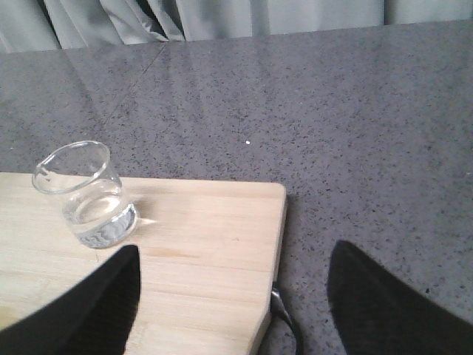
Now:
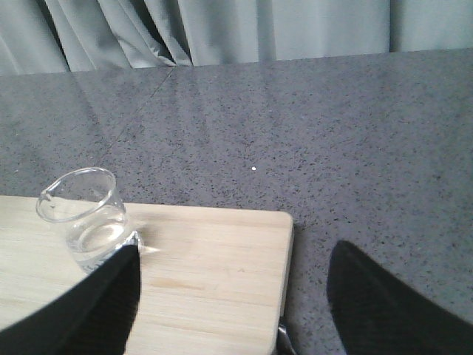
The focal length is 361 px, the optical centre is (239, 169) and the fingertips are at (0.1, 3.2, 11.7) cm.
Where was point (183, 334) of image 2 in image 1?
[180, 299]
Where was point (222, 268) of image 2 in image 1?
[217, 237]
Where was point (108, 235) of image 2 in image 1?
[104, 207]
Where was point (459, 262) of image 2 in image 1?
[447, 228]
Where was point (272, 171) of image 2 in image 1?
[266, 144]
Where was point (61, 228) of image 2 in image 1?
[57, 201]
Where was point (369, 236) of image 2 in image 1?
[361, 205]
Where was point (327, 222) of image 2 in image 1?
[319, 193]
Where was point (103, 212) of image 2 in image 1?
[99, 186]
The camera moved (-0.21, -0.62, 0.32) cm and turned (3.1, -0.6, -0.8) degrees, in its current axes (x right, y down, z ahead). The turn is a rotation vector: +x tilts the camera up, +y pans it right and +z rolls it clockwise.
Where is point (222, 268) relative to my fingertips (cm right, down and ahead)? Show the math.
Match in image 1: (217, 237)
Lens distortion: small
With the camera's turn undone = (217, 237) rotated by (-3.1, 0.6, 0.8) degrees = (219, 257)
Parallax in y = 257 - 268 = -11 px
Pixels from centre = 257 - 169 = 88 px
Depth = (focal length * move down - pixels from centre * move ahead) / parallax = (361 * (-0.62) - 88 * 0.32) / (-11) = (-223.82 - 28.16) / (-11) = -251.98 / (-11) = 22.9 cm
Right of the camera = (x - centre x) * depth / focal length = (222 - 239) * 22.9 / 361 = -1.1 cm
Down from the camera = (y - centre y) * depth / focal length = (268 - 169) * 22.9 / 361 = 6.3 cm
Offset = (right, down, depth) - fingertips = (-1.1, 6.3, 22.9) - (0.1, 3.2, 11.7) = (-1.2, 3.1, 11.2) cm
Between the fingers? no
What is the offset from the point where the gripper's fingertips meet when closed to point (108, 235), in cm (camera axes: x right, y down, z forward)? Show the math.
Match in image 1: (104, 207)
Lens distortion: small
With the camera's turn undone = (104, 207) rotated by (-3.1, 0.6, 0.8) degrees = (107, 225)
Parallax in y = 225 - 235 = -10 px
Pixels from centre = 225 - 169 = 56 px
Depth = (focal length * move down - pixels from centre * move ahead) / parallax = (361 * (-0.62) - 56 * 0.32) / (-10) = (-223.82 - 17.92) / (-10) = -241.74 / (-10) = 24.2 cm
Right of the camera = (x - centre x) * depth / focal length = (108 - 239) * 24.2 / 361 = -8.8 cm
Down from the camera = (y - centre y) * depth / focal length = (235 - 169) * 24.2 / 361 = 4.4 cm
Offset = (right, down, depth) - fingertips = (-8.8, 4.4, 24.2) - (0.1, 3.2, 11.7) = (-8.9, 1.2, 12.5) cm
Between the fingers? no
